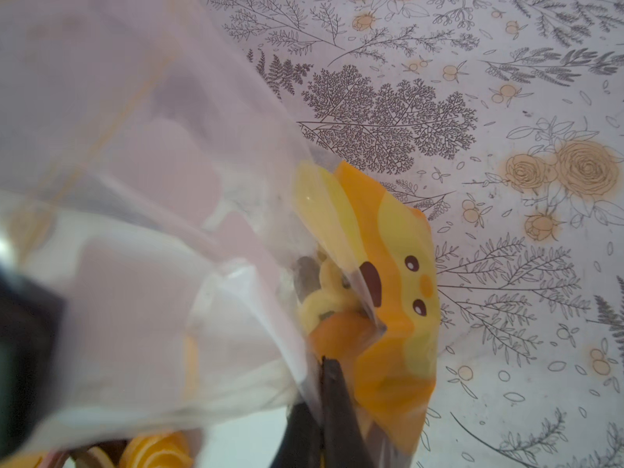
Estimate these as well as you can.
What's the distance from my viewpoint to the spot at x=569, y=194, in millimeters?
It's roughly 182 mm from the lens.
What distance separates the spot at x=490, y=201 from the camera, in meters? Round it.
0.19 m, roughly.
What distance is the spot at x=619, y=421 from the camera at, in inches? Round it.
It's roughly 6 in from the lens.
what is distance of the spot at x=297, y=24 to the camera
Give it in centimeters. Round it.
Maybe 25 cm.
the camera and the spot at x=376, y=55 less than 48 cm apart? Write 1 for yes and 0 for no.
1
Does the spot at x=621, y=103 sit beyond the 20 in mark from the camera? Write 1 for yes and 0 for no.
0
